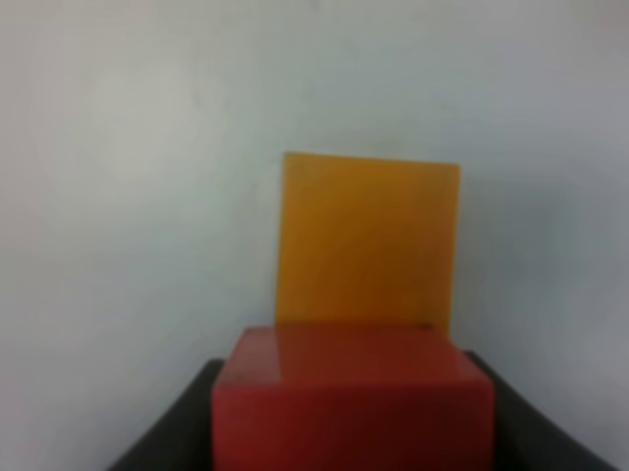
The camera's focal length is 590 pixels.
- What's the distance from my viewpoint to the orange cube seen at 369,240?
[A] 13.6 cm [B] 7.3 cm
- [A]
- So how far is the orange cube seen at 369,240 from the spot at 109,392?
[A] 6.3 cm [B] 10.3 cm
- [A]
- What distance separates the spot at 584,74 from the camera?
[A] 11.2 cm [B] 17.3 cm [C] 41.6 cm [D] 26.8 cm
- [B]
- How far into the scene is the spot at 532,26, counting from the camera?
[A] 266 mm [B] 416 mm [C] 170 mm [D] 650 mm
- [C]
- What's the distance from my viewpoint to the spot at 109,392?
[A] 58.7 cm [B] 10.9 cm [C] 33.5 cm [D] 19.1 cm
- [B]
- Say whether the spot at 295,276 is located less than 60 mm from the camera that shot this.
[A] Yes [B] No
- [B]
